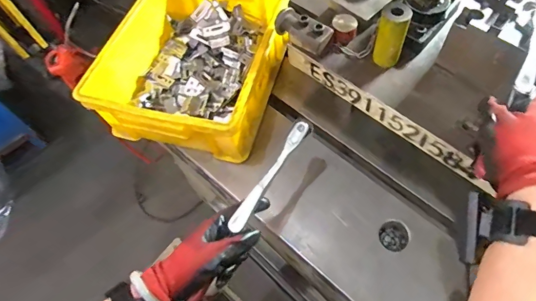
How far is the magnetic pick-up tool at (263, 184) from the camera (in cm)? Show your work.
Opposite edges: (306, 122), (230, 232)
Real span across the view ≈ 17.5 cm
Apparent span = √((306 − 230)² + (232 − 122)²) = 134 px
Focal length ≈ 370 px
Depth = focal length × real span / apparent span = 370 × 17.5 / 134 = 48.3 cm
